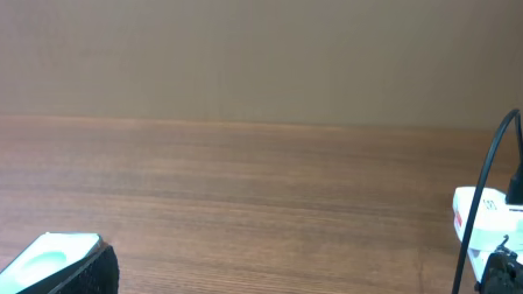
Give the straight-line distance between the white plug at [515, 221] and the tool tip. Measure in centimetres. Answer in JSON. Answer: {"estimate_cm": 29.4}
